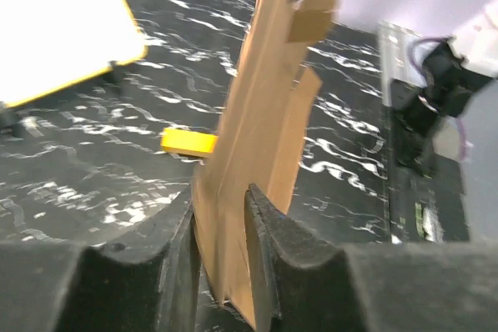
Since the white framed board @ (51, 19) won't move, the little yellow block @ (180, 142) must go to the left in the image to meet it.
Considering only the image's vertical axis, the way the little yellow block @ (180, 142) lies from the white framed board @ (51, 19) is down.
